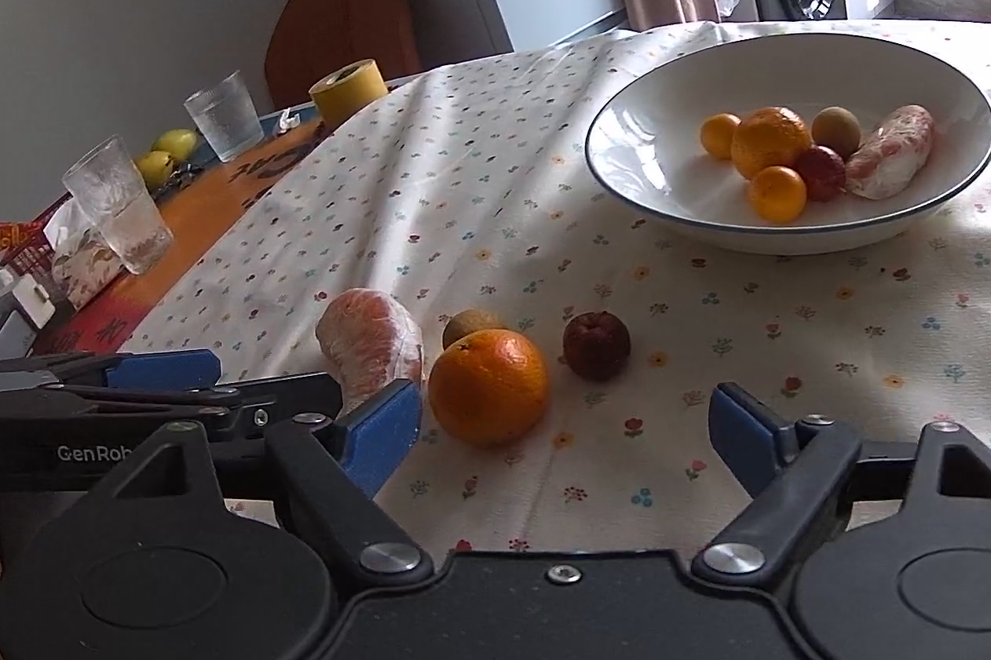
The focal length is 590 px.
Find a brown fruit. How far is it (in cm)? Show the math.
Pixel: (596, 338)
Endpoints: (597, 312), (597, 381)
Apparent span = 381 - 312 = 69 px
Real span: about 2.6 cm
Depth = focal length * real span / apparent span = 590 * 2.6 / 69 = 22.2 cm
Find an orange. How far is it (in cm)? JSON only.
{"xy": [488, 384], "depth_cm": 19.1}
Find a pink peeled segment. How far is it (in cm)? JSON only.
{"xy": [370, 338], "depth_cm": 24.6}
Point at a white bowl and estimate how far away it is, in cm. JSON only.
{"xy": [645, 154], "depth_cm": 30.6}
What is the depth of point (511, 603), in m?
0.05
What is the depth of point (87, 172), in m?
0.40
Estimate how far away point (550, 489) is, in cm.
18.5
